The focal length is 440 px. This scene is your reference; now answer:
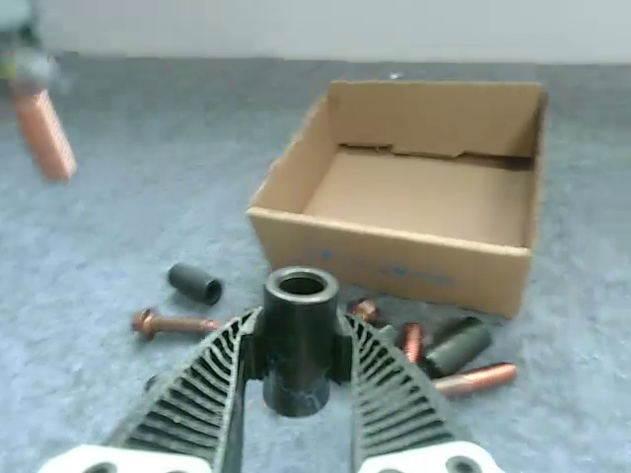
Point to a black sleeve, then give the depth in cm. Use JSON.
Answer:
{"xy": [298, 345], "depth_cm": 10.6}

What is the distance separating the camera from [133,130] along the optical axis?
18.23 inches

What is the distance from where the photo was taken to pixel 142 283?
30.7 centimetres

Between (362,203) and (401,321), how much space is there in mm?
102

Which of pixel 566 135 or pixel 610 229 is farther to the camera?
pixel 566 135

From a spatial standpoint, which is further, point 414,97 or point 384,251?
point 414,97

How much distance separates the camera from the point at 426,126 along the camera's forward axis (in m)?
0.330

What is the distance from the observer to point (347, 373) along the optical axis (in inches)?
4.39

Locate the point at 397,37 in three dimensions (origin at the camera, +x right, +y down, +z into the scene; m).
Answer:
(0.071, -0.200, 0.449)

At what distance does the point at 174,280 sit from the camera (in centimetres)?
28.6

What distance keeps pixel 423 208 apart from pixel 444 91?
85 millimetres

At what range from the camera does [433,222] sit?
29.4 cm

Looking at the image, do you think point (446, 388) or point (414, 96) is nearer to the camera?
point (446, 388)

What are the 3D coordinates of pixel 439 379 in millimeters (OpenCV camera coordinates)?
(53, 67, 209)

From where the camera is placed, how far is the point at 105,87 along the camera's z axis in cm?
55.4

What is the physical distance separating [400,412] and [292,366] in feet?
0.104

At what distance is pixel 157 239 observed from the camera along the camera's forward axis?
0.335 metres

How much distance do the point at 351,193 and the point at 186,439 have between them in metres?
0.262

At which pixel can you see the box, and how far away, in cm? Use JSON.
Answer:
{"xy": [414, 197], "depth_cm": 31.4}
